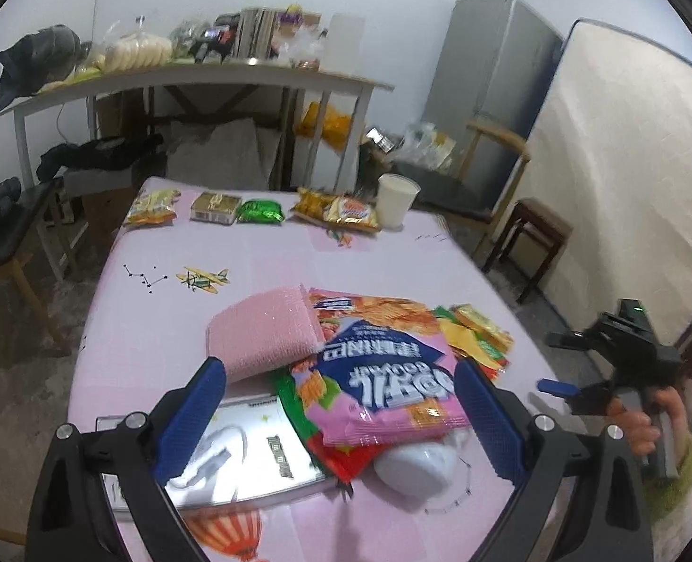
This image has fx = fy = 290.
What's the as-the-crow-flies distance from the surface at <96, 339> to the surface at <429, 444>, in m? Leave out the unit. 0.326
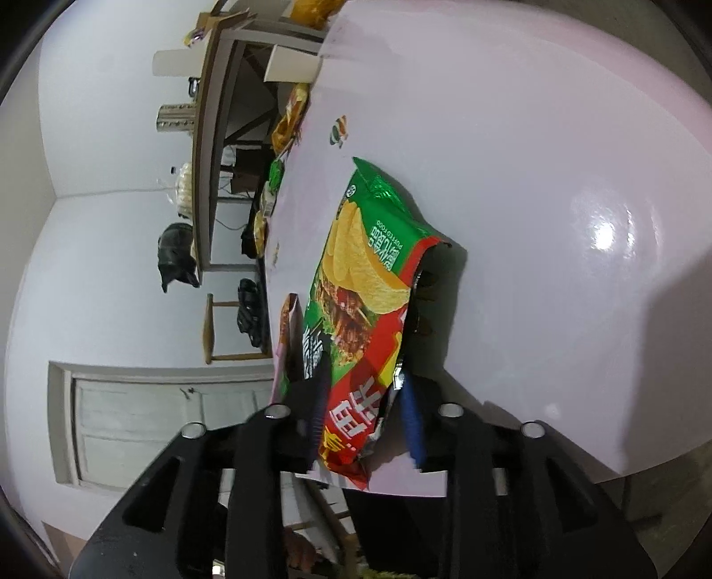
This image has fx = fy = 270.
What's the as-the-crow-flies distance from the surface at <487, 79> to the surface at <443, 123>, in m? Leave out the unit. 0.033
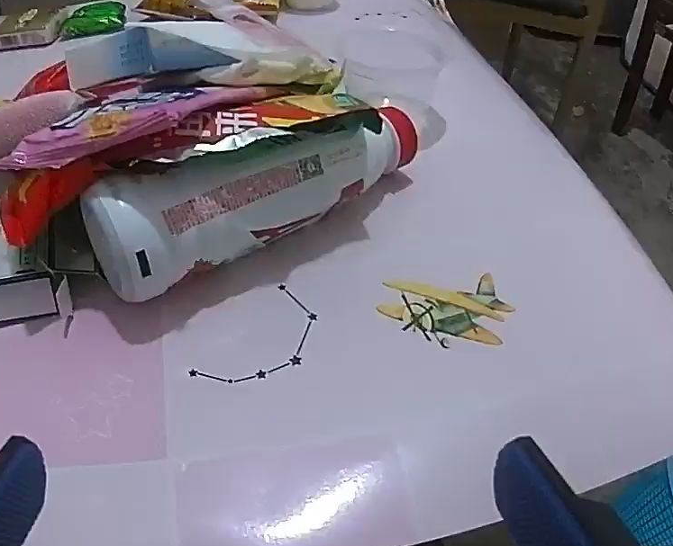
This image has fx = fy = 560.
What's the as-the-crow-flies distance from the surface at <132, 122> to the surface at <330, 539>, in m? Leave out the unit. 0.185
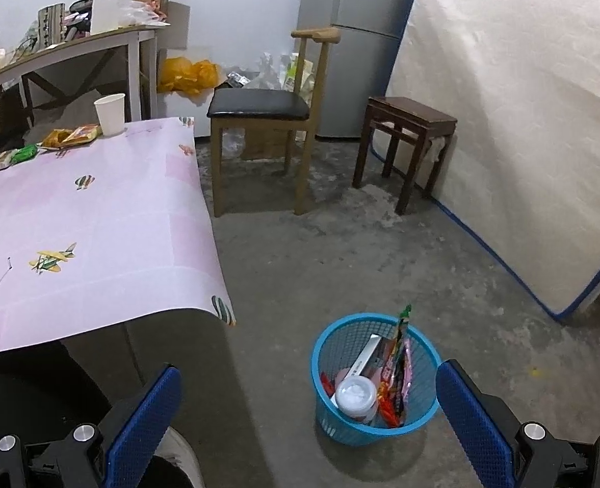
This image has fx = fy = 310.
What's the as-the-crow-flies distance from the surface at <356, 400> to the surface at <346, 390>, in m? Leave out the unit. 0.022
